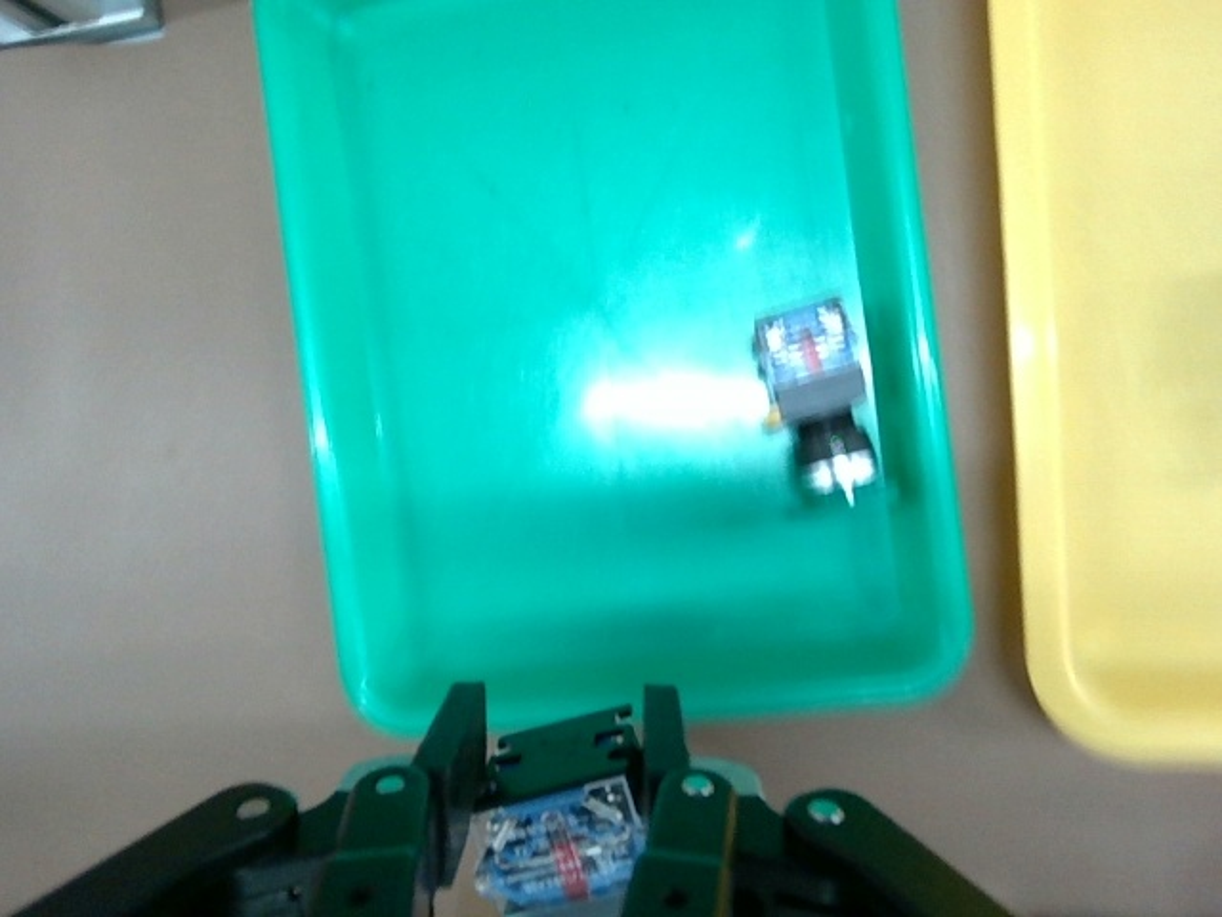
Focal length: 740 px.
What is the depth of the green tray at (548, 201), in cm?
28.8
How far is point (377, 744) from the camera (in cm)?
33.4
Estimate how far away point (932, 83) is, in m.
0.28
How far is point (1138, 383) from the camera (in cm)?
27.6
